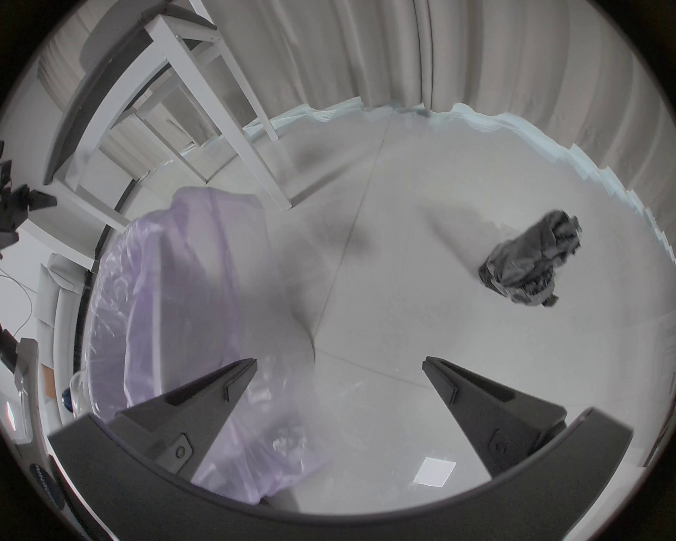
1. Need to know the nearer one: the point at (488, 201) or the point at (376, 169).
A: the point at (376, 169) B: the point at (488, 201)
B
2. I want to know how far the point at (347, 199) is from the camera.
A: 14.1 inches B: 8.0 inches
A
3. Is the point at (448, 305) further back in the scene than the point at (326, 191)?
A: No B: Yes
A
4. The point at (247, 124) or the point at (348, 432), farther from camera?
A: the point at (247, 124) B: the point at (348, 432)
A
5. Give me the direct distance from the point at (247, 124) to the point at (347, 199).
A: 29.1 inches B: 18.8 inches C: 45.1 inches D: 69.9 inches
A
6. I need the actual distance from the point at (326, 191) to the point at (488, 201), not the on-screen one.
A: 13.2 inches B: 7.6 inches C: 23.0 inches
A
